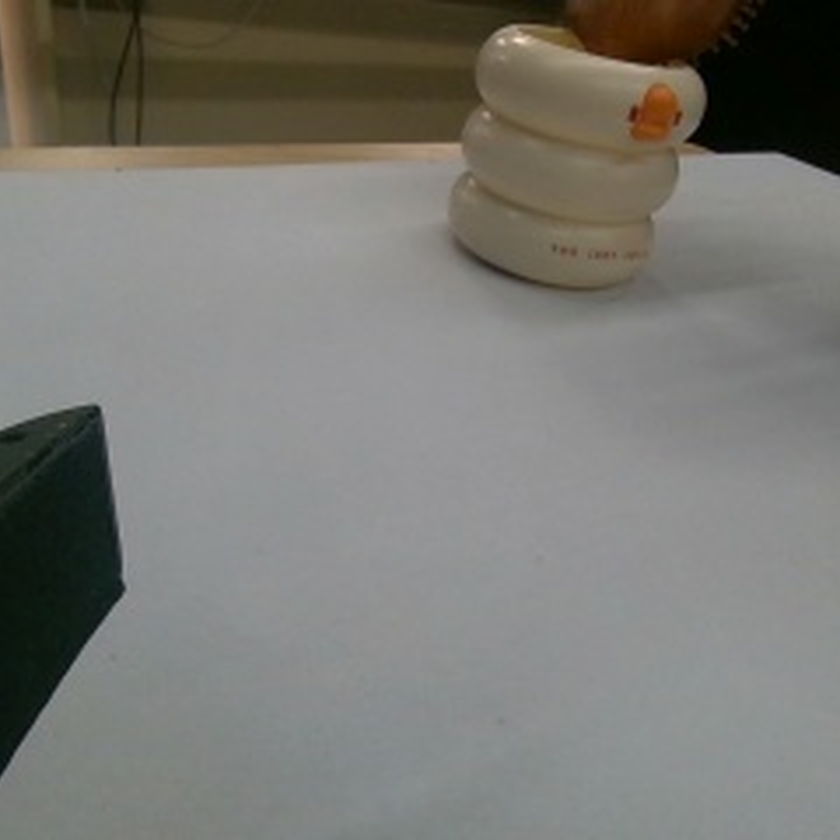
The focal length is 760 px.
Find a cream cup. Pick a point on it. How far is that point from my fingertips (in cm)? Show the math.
Where the fingertips would meet: at (473, 433), depth ≈ 11.2 cm
Cream cup: at (593, 183), depth ≈ 32.5 cm
Forward = object depth − fingertip depth = 32.5 − 11.2 = 21.3 cm
Right of the fingertips ≈ 7.0 cm
Down from the fingertips ≈ -10.3 cm
Straight-line distance = √(forward² + right² + down²) = √(21.3² + 7.0² + (-10.3)²) = 24.7 cm
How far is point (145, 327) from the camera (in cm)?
27.3
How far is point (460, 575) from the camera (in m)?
0.20
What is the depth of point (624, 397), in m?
0.29
